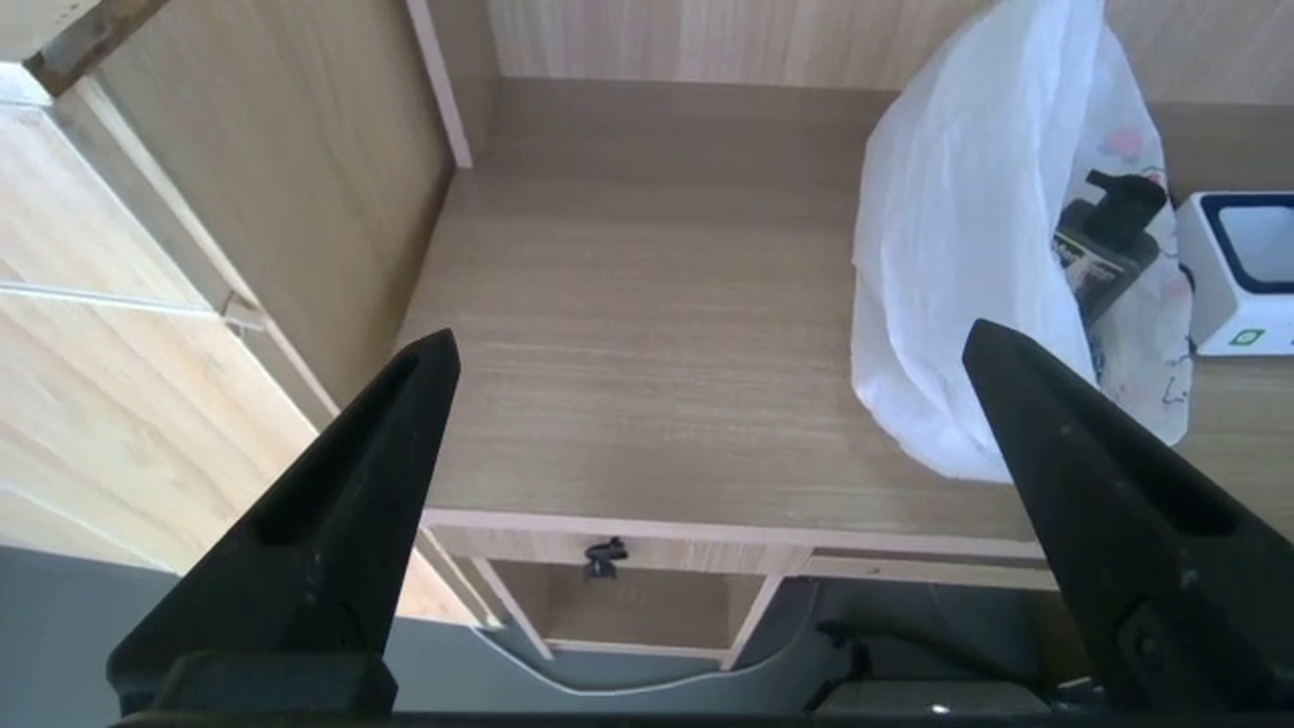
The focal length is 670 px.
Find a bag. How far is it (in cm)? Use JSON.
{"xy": [1013, 223], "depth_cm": 34.3}
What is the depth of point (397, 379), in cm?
11.2
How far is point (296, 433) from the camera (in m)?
0.47
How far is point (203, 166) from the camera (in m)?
0.32
